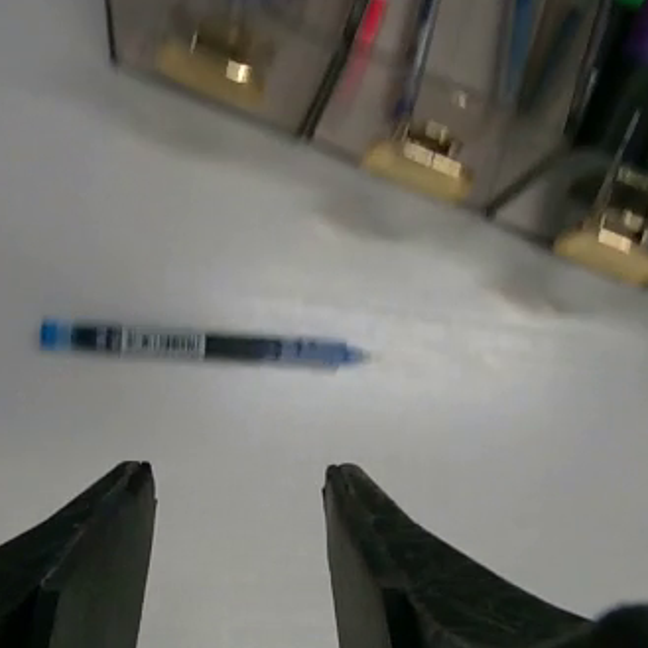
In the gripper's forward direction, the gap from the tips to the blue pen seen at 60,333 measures 11 centimeters.
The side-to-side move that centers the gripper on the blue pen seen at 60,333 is 7 centimeters to the left.
